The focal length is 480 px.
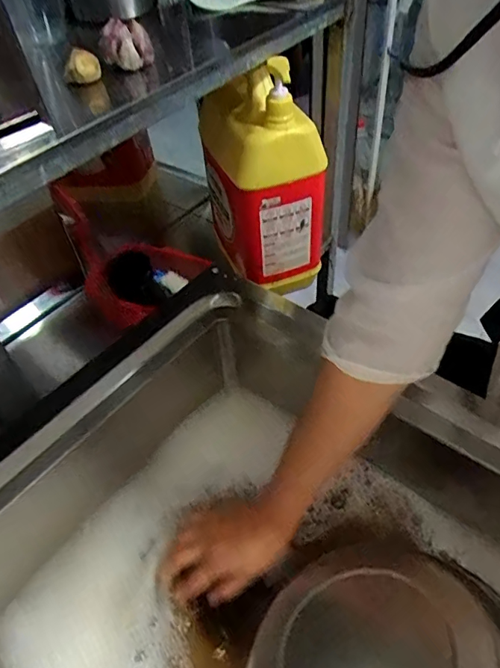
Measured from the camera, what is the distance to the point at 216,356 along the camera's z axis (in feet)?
2.03

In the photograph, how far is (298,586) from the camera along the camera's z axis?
479mm

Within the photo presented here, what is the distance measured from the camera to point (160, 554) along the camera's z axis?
21.08 inches

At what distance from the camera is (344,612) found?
1.434 ft

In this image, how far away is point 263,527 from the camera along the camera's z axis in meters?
0.49

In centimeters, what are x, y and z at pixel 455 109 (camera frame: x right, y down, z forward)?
(10.3, -11.2, 23.9)

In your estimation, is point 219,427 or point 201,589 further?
point 219,427

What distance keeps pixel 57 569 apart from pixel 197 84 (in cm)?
56.5

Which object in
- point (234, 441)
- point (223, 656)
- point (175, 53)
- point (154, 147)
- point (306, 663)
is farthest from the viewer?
point (154, 147)

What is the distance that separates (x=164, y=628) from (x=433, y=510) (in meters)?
0.32

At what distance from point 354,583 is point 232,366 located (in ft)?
0.96

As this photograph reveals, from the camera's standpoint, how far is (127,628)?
49.5 cm

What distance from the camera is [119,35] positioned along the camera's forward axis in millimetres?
496

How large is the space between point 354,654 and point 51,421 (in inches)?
14.27

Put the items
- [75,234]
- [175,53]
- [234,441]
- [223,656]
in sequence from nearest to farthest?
[223,656]
[234,441]
[175,53]
[75,234]

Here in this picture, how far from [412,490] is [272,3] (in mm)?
644

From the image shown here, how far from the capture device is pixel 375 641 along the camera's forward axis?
1.327ft

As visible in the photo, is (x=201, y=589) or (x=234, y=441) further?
(x=234, y=441)

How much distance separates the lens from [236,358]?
2.089ft

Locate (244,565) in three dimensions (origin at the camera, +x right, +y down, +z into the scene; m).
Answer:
(-0.006, 0.239, 0.496)

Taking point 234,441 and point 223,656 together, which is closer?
point 223,656

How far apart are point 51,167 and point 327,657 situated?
1.617 ft

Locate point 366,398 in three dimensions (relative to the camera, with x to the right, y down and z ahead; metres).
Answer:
(0.107, 0.059, 0.438)
